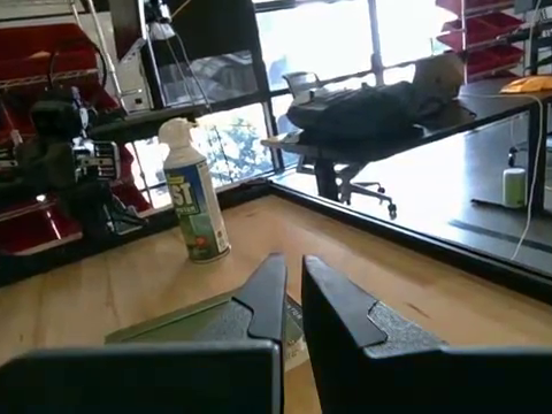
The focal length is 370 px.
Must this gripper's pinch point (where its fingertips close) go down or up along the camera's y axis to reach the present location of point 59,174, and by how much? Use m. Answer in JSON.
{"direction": "up", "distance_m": 0.064}

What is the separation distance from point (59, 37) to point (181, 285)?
2385 millimetres

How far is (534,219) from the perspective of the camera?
2.238m

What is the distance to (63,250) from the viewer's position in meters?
0.611

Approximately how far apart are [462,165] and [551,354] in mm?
3744

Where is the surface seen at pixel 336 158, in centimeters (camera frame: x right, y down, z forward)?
(21.2, -17.3, 131.6)

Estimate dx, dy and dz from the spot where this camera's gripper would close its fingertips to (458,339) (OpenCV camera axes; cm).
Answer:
(14.6, 9.4, 20.5)

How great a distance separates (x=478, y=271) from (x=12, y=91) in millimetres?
2239

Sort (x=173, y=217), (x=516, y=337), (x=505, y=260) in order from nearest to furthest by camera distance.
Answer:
(x=516, y=337), (x=505, y=260), (x=173, y=217)

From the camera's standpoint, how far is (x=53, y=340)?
0.405 meters

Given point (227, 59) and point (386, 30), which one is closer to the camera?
point (227, 59)

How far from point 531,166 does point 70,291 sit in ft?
8.297

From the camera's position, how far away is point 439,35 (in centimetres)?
396.1

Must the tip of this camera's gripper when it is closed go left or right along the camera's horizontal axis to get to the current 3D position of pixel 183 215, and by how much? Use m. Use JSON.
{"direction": "left", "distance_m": 0.138}

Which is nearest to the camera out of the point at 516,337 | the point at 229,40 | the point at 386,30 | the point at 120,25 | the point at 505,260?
the point at 516,337

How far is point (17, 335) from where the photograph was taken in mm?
424

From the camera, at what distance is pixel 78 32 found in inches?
90.53

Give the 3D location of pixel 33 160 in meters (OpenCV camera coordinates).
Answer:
(-0.324, -0.062, 0.483)

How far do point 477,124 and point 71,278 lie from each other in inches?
50.31

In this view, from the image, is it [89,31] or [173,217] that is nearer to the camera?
[173,217]

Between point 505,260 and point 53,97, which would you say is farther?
point 53,97

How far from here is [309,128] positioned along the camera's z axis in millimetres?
1446

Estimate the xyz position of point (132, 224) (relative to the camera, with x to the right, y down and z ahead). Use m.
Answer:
(-0.266, 0.033, 0.678)

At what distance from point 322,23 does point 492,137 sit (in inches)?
85.78

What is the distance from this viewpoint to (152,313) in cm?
42.6

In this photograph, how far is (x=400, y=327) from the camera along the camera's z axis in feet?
0.213

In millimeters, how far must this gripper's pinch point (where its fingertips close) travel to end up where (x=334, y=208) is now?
503
